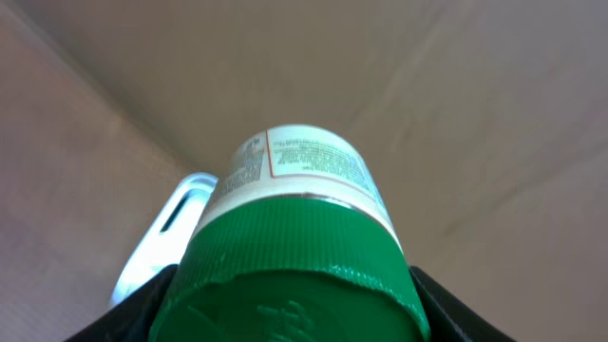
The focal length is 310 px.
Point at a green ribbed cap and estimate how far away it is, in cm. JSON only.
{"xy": [292, 275], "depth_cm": 6.0}
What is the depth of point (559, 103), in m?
0.207
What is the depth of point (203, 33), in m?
0.308
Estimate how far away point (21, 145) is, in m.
0.343
